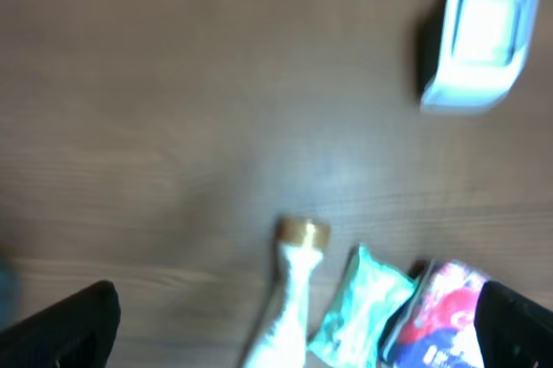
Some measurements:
Input: Must the end effector translate rightward to align with the gold cap?
Output: yes
Input: Would moving the gripper 5 inches in its pointing direction leave it still before the gold cap?
Output: yes
